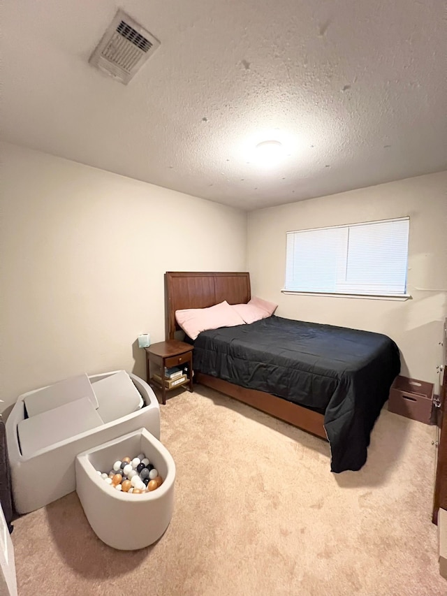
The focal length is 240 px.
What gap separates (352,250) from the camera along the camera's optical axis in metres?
3.02

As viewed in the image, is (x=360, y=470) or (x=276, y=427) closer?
(x=360, y=470)

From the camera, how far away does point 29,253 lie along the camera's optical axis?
6.53 feet

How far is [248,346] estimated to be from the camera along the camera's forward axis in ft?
7.72

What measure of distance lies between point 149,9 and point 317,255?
2.94 metres

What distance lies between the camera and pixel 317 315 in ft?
11.0

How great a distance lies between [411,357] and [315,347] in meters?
1.25

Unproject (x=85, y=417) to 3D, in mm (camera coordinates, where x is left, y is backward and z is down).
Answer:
(965, -1672, 836)

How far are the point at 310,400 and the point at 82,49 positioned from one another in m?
2.47

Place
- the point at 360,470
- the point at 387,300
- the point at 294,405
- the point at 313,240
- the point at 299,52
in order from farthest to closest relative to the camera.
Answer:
the point at 313,240 → the point at 387,300 → the point at 294,405 → the point at 360,470 → the point at 299,52

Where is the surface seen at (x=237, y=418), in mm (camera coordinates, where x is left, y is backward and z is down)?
(-136, -2277, 1145)

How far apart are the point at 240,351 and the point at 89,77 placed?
2.20 metres

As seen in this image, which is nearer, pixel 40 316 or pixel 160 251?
pixel 40 316

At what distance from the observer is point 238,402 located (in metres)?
2.56

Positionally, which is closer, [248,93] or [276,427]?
[248,93]

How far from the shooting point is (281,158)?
2131 mm

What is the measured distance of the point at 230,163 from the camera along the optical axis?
2254 mm

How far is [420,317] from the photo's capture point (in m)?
2.56

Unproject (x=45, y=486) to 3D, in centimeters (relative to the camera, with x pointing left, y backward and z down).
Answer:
(106, -141, 112)

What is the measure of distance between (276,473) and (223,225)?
3.10 meters

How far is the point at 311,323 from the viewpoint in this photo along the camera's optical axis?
332 cm

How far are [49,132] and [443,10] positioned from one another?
88.2 inches

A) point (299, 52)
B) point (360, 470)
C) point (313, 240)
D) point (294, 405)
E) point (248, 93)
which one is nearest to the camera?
point (299, 52)
